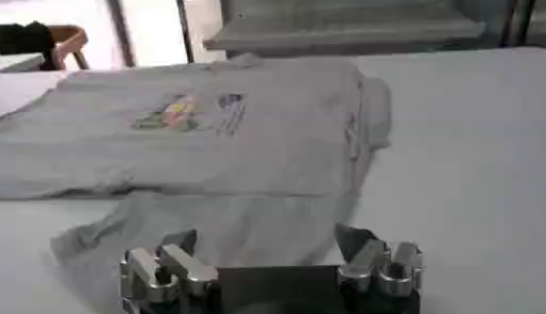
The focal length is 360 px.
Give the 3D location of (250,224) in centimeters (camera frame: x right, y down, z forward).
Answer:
(-1.8, 5.3, 27.4)

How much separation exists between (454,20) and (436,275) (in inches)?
46.68

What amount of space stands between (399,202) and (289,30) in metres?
1.077

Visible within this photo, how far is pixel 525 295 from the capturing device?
0.672ft

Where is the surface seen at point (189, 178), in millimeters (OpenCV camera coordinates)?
(-81, 21, 341)

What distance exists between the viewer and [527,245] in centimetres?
23.8

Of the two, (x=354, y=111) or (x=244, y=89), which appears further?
(x=244, y=89)

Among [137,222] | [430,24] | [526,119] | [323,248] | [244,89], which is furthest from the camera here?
[430,24]

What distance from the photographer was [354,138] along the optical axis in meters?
0.385

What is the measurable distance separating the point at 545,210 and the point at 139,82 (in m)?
0.603

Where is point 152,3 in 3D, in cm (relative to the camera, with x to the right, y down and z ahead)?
(-62.5, -79.1, 180.8)

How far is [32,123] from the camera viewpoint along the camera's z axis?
20.14 inches

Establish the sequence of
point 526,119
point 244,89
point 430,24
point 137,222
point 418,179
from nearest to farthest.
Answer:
point 137,222, point 418,179, point 526,119, point 244,89, point 430,24

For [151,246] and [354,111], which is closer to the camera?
[151,246]

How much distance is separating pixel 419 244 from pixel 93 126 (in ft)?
1.407

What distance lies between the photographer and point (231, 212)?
28.8cm

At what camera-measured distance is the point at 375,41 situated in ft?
3.756

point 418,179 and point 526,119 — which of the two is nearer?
point 418,179

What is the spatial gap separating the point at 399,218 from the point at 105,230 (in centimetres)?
22.4

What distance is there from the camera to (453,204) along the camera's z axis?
0.280m

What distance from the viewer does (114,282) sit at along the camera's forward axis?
0.229m

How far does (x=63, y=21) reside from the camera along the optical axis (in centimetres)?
198.5

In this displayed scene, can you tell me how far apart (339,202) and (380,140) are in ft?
0.392
